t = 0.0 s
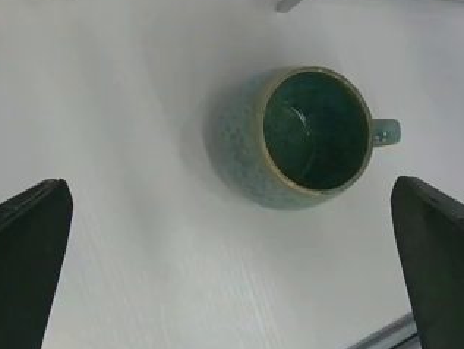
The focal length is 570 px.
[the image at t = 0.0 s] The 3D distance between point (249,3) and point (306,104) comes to 10.9 cm.
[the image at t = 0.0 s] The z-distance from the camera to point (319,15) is 50.5 cm.
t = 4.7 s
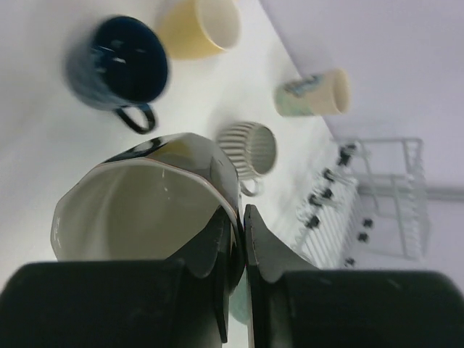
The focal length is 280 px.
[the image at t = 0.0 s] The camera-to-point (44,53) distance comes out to 41.1 cm.
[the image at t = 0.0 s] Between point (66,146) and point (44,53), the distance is 7.1 cm.
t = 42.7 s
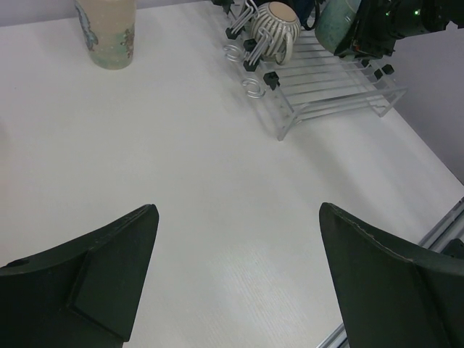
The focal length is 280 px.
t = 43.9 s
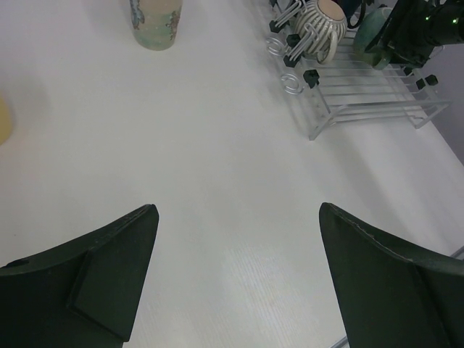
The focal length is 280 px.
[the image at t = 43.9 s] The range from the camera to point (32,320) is 6.3 cm.
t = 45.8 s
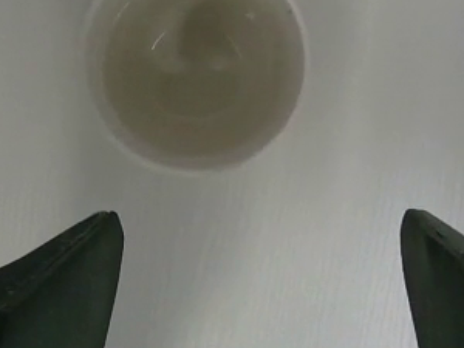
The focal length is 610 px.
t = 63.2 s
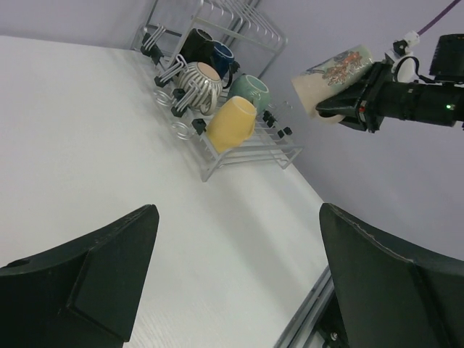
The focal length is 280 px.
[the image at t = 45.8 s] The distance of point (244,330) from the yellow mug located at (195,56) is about 14.7 cm.
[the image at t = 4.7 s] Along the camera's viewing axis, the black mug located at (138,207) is 17.0 cm out.
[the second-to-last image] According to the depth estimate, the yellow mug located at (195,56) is 30.6 cm from the camera.
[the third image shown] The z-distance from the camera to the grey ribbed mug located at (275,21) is 52.7 cm.
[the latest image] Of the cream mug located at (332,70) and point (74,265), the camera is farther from the cream mug located at (332,70).
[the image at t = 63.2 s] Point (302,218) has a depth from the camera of 70.1 cm.
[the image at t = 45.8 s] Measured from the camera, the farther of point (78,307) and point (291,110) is point (291,110).
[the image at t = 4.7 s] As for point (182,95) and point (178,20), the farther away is point (182,95).
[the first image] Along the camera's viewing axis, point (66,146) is 41.2 cm out.
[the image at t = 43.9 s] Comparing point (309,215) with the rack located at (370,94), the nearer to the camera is point (309,215).
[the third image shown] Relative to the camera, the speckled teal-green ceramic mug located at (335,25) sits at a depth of 54.0 cm.
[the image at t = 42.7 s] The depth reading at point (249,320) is 38.4 cm.
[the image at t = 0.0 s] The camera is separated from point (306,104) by 44.0 cm.
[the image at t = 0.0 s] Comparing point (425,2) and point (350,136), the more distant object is point (425,2).
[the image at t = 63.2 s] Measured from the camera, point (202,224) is 50.8 cm away.
